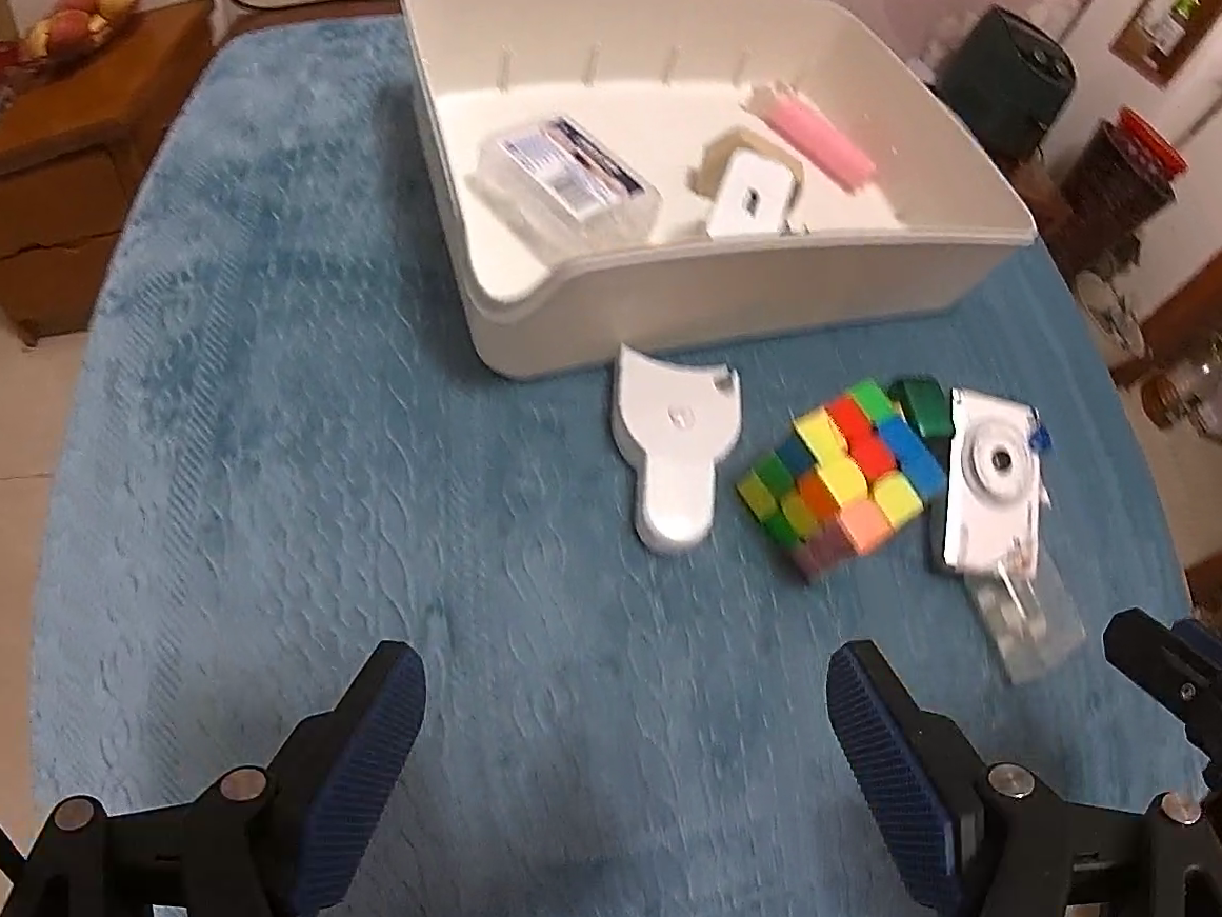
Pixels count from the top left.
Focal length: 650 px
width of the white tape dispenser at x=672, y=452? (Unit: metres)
0.045 metres wide.

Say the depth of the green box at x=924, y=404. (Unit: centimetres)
Looks like 27.7 centimetres.

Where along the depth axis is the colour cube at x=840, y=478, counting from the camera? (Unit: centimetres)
I'd say 22.6 centimetres.

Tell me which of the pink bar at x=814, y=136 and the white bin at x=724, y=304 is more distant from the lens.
Looks like the pink bar.

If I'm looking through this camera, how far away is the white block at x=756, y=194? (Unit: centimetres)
It's about 27.5 centimetres away.

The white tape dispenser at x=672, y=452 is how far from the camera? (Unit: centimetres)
Estimated at 25.9 centimetres.

